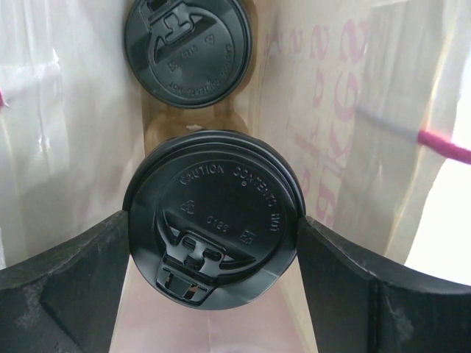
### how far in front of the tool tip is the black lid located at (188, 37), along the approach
The black lid located at (188, 37): 120mm.

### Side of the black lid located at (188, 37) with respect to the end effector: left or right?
Left, as far as I can tell.

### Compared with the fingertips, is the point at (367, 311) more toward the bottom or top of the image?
The point at (367, 311) is closer to the bottom edge than the fingertips.

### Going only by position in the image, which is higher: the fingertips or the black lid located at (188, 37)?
The black lid located at (188, 37) is higher in the image.

